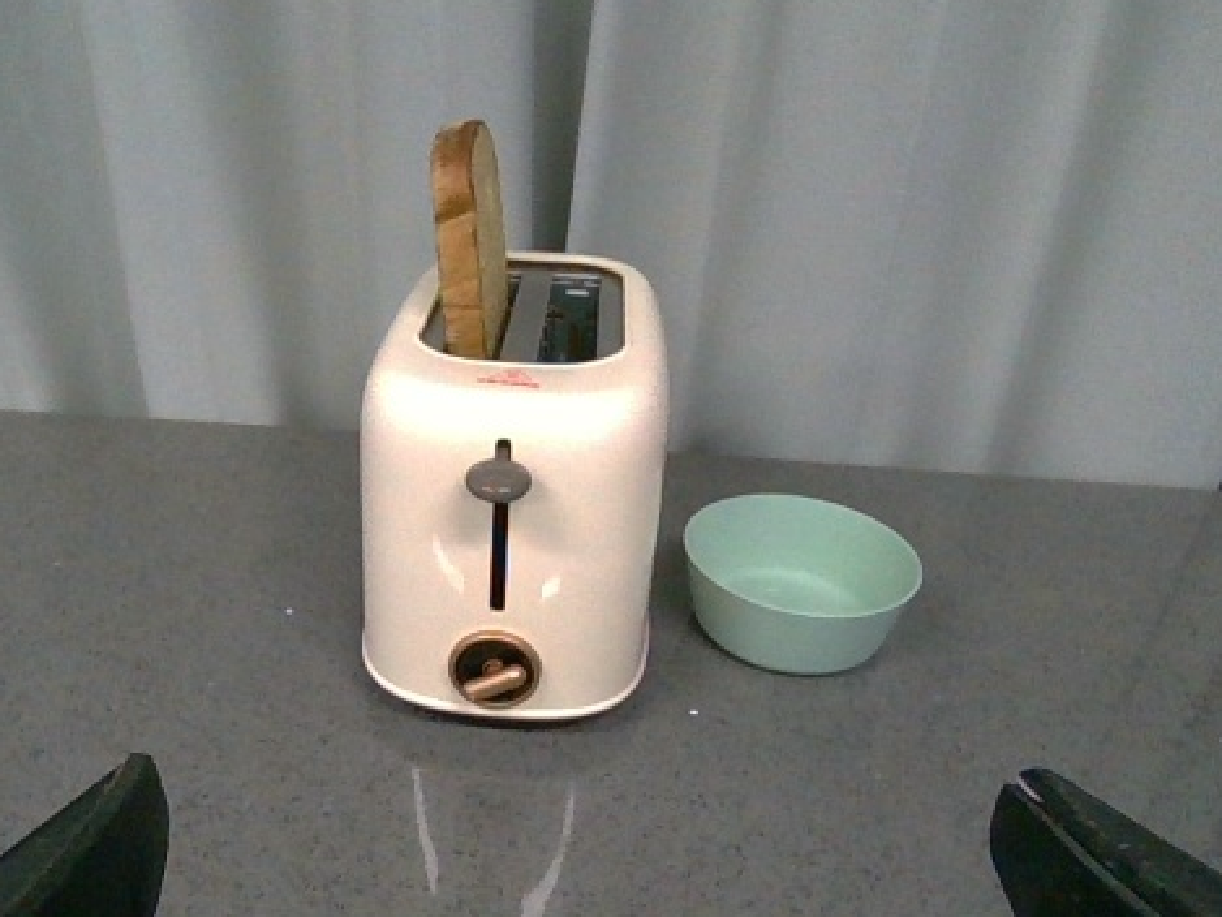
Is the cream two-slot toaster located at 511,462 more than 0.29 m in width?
no
